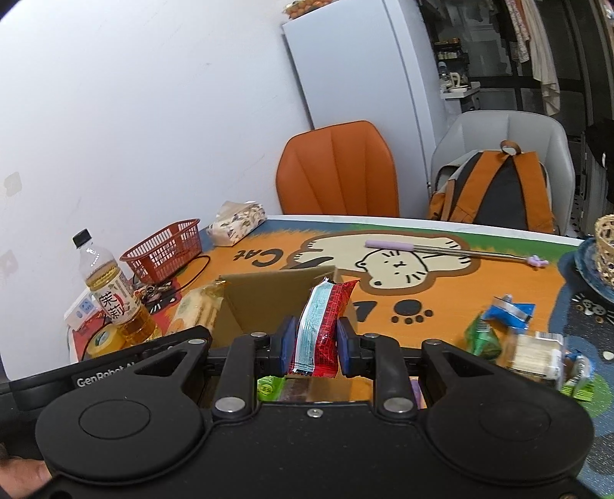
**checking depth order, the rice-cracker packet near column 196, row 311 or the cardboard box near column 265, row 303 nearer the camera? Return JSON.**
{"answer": "rice-cracker packet"}

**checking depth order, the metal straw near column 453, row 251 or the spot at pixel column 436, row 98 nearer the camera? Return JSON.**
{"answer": "metal straw near column 453, row 251"}

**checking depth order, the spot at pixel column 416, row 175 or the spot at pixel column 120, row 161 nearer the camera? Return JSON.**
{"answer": "spot at pixel column 120, row 161"}

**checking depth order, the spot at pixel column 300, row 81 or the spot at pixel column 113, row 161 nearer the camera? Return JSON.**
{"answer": "spot at pixel column 113, row 161"}

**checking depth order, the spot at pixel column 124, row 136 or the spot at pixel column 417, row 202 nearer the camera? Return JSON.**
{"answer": "spot at pixel column 124, row 136"}

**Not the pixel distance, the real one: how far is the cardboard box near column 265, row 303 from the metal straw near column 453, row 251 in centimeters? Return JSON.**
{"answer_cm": 29.4}

